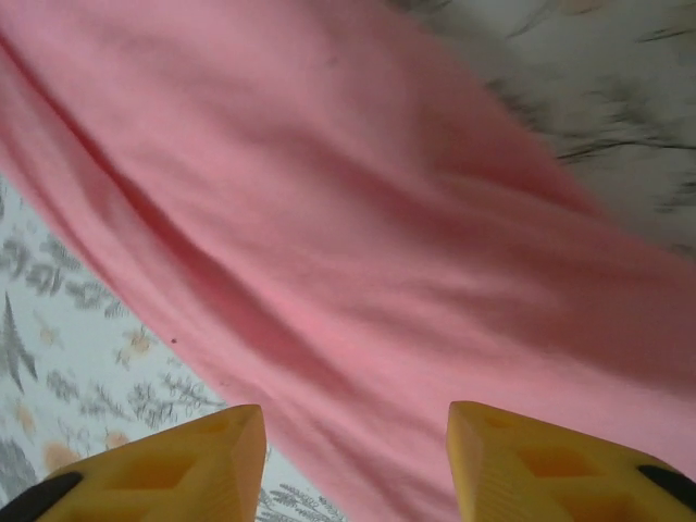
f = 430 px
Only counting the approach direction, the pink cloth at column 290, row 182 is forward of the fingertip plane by 6.3 cm.
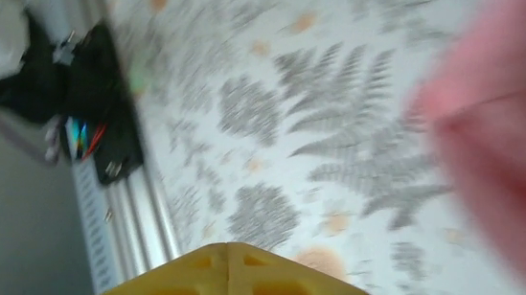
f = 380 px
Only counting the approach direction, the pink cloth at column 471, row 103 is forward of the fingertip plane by 13.1 cm.
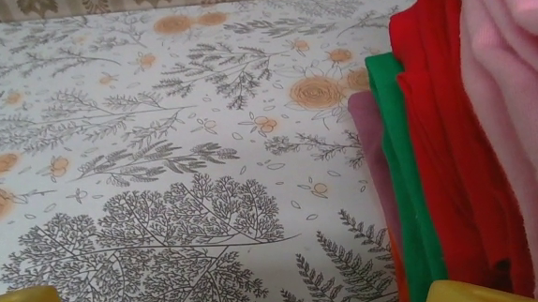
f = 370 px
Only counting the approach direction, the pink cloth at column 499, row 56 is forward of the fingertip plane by 4.1 cm.
